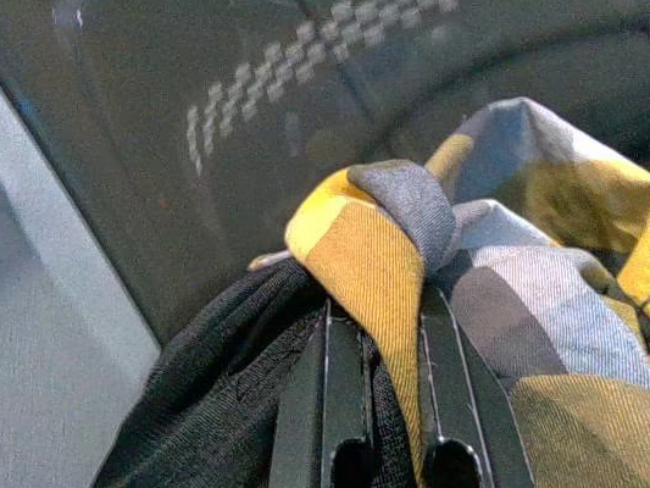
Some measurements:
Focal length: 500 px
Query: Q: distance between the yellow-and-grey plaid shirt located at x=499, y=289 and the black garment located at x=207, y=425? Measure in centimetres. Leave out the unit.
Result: 7.0
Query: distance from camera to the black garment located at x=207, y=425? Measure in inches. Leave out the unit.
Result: 3.9
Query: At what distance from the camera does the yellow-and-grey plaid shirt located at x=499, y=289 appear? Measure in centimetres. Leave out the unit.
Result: 11.4
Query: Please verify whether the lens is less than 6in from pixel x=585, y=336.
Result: Yes
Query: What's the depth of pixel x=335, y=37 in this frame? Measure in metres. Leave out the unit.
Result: 0.288
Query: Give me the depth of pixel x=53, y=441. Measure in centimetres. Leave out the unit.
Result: 41.8
